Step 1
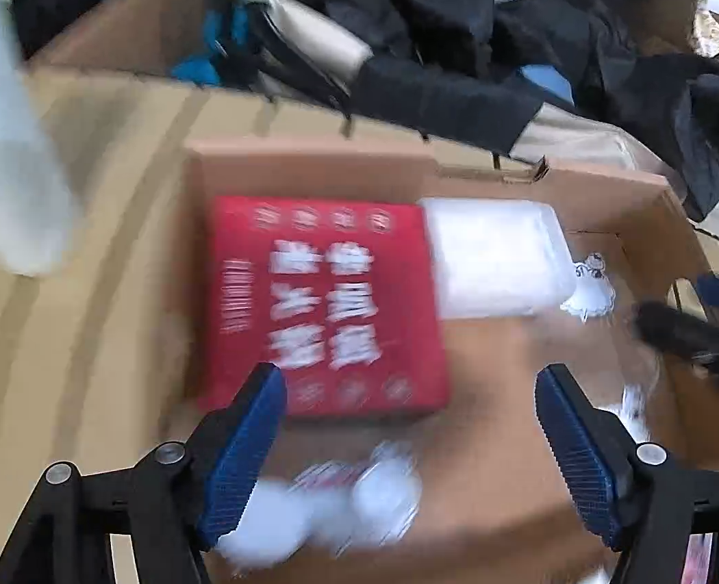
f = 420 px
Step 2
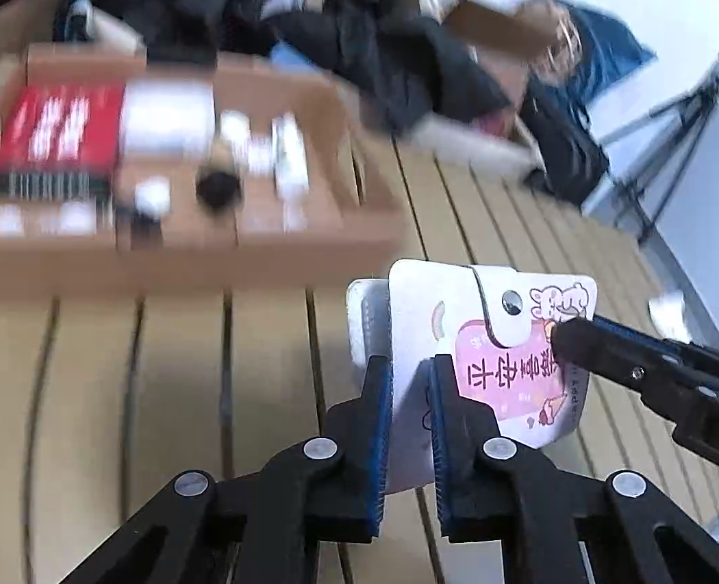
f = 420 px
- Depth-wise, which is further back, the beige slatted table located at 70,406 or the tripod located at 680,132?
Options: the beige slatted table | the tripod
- the tripod
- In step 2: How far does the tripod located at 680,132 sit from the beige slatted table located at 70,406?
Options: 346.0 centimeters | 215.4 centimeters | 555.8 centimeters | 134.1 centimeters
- 134.1 centimeters
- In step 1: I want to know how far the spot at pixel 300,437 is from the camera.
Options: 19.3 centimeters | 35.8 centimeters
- 19.3 centimeters
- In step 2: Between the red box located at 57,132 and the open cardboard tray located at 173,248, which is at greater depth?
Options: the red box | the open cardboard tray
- the red box
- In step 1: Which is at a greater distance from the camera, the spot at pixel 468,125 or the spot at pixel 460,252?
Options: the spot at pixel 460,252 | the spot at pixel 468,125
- the spot at pixel 468,125
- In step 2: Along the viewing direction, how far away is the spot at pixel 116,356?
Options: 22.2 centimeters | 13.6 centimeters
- 22.2 centimeters
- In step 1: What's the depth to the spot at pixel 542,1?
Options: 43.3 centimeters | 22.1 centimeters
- 43.3 centimeters
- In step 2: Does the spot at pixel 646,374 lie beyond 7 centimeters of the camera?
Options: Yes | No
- Yes
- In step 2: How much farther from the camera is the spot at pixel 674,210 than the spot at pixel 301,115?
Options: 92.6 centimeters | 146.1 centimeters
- 146.1 centimeters
